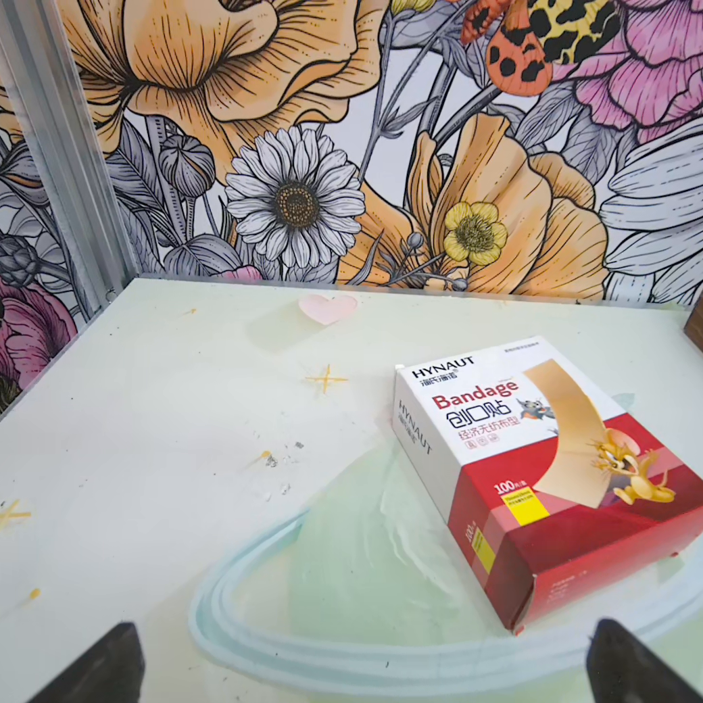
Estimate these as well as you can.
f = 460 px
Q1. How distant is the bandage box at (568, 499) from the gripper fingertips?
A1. 13.5 cm

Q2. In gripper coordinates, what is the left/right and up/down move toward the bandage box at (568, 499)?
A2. right: 8.6 cm; down: 4.1 cm

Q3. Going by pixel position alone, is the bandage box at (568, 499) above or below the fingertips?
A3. above

